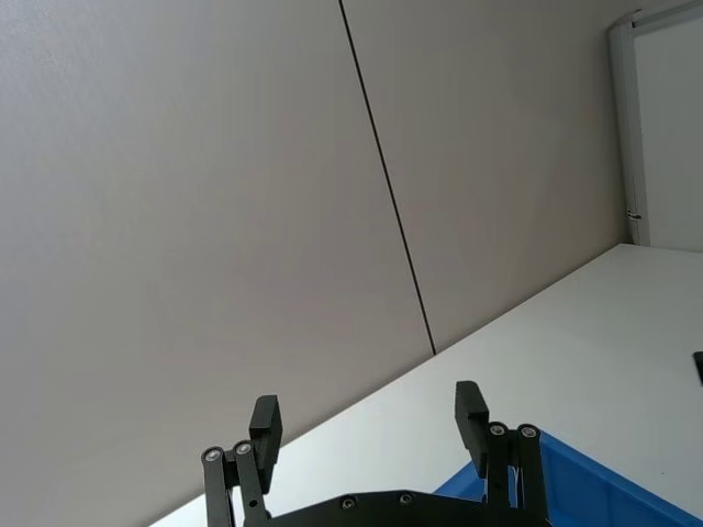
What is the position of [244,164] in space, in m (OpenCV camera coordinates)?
(-0.116, -0.099, 0.461)

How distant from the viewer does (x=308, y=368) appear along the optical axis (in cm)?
53.2

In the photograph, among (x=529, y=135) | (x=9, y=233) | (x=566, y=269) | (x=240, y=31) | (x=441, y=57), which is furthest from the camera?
(x=566, y=269)

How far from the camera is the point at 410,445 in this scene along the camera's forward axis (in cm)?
46.3

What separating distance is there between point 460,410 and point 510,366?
1.330 ft

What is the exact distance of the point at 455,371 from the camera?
55.8cm

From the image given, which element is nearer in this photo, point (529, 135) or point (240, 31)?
point (240, 31)

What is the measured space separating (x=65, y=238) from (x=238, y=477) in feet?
1.13

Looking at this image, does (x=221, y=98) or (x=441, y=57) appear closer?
(x=221, y=98)

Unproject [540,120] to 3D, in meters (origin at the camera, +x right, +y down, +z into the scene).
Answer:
(0.279, -0.204, 0.641)

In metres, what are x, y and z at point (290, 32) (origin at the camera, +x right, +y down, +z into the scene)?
(-0.068, -0.242, 0.463)

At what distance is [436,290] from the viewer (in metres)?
0.61

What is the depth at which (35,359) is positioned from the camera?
15.66 inches

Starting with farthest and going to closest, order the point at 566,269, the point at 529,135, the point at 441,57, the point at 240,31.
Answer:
the point at 566,269, the point at 529,135, the point at 441,57, the point at 240,31

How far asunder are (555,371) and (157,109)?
1.697ft

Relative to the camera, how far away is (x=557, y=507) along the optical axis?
1.119ft

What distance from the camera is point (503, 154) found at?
2.034ft

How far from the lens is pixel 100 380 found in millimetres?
426

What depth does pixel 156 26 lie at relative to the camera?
40.5cm

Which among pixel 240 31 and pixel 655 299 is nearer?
pixel 240 31

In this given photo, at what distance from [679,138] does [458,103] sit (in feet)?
1.12

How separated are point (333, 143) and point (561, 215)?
0.41m

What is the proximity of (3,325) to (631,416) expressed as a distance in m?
0.59
